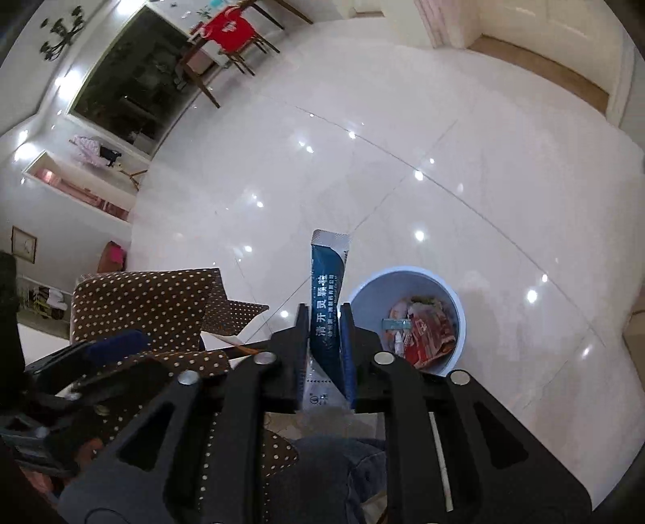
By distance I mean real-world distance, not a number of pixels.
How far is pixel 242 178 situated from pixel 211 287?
1215 millimetres

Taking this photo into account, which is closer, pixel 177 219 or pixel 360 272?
pixel 360 272

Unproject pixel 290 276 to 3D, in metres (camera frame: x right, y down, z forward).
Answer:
(-0.131, 0.100, 0.968)

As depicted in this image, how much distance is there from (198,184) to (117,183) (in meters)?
2.955

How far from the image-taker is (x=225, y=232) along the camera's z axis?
130.5 cm

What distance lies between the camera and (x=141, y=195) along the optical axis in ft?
9.823

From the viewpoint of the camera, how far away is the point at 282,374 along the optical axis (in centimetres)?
7.9

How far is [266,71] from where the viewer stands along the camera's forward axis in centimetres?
192.6

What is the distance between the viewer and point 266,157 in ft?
4.370

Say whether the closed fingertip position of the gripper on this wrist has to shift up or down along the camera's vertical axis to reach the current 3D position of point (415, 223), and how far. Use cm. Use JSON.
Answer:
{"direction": "up", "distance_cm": 12.7}

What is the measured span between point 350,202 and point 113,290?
82.0cm

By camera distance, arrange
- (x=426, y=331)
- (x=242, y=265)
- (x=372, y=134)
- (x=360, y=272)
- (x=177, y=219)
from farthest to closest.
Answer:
1. (x=177, y=219)
2. (x=242, y=265)
3. (x=372, y=134)
4. (x=360, y=272)
5. (x=426, y=331)

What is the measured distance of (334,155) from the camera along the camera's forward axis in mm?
1051

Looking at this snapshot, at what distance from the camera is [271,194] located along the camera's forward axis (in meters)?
1.190

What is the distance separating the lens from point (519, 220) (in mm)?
581

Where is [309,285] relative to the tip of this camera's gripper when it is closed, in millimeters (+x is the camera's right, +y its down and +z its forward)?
(-52, 91, 782)

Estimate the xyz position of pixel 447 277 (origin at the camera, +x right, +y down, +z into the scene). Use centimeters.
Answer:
(36.2, 7.8, 66.4)

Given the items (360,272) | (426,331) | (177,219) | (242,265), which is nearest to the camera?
(426,331)

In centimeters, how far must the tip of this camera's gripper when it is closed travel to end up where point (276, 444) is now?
17.2

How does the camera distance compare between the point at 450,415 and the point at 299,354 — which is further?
the point at 299,354

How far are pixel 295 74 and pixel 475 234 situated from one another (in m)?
1.736

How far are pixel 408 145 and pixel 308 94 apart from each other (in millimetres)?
860

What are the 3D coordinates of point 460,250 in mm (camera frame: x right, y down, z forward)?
(406, -2, 664)

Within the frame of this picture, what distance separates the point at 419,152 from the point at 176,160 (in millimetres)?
2671

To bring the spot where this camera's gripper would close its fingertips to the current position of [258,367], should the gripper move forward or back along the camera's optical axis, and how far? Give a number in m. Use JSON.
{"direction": "back", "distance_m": 0.051}

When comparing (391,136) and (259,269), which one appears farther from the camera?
(259,269)

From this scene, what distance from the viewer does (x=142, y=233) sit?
231.9cm
